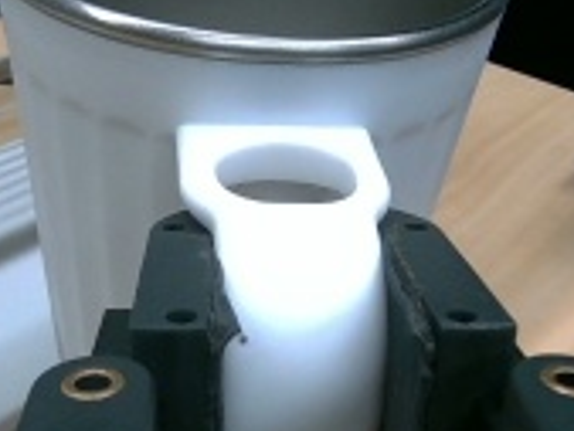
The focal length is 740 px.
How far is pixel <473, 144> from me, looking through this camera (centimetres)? Depth: 43.6 centimetres.
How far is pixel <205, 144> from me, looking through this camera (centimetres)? Depth: 10.8 centimetres.
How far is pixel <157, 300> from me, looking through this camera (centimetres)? Depth: 8.0 centimetres.
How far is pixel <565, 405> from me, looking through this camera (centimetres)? Depth: 7.2 centimetres.
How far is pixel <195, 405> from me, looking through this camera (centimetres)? Depth: 7.8 centimetres.
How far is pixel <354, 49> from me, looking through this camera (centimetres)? Depth: 10.9 centimetres.
